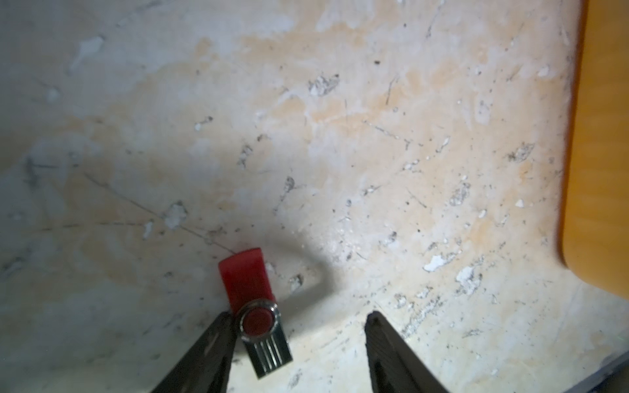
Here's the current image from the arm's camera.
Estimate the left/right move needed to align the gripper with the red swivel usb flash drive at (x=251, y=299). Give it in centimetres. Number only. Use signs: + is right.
-2.2
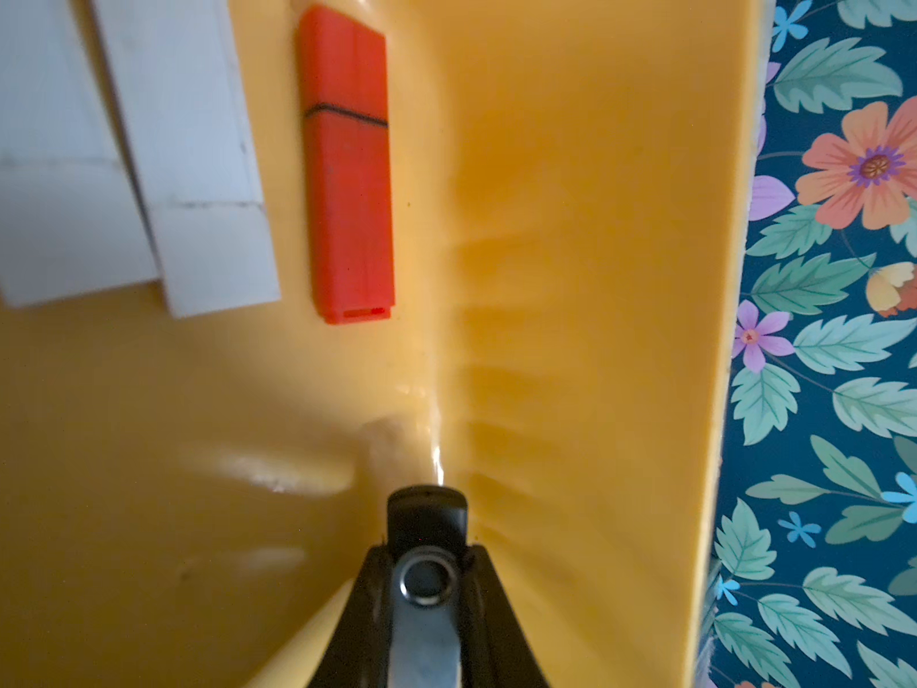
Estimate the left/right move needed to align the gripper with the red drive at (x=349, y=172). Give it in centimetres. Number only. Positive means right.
-1.8
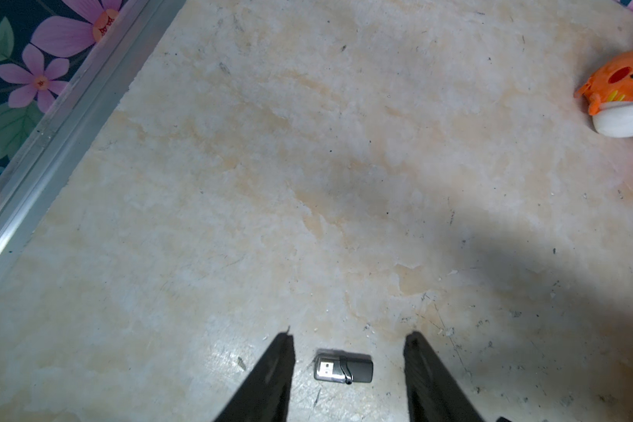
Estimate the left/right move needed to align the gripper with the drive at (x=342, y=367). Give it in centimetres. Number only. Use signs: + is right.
-1.1
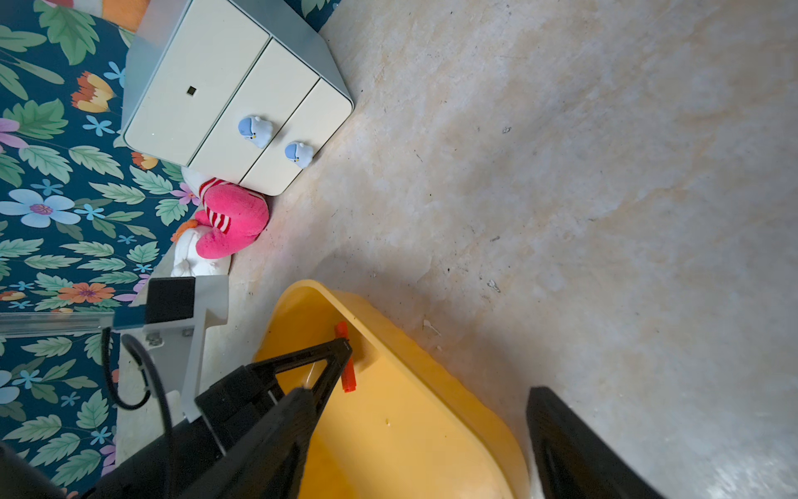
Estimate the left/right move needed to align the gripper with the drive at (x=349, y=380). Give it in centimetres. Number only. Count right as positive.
-5.3
